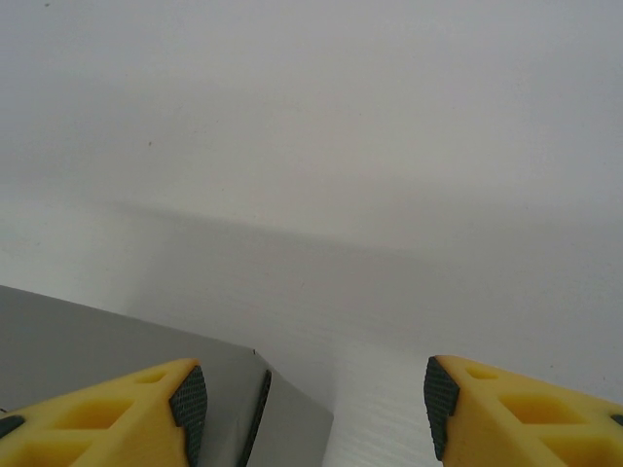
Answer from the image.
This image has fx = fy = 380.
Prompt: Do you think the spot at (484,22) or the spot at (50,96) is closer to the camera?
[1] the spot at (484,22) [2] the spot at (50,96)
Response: [1] the spot at (484,22)

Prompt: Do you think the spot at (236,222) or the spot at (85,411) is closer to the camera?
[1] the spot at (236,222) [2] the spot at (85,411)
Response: [2] the spot at (85,411)

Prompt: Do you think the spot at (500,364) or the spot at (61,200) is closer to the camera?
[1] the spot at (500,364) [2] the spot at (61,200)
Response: [1] the spot at (500,364)

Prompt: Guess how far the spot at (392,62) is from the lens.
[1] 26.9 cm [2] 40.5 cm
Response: [1] 26.9 cm

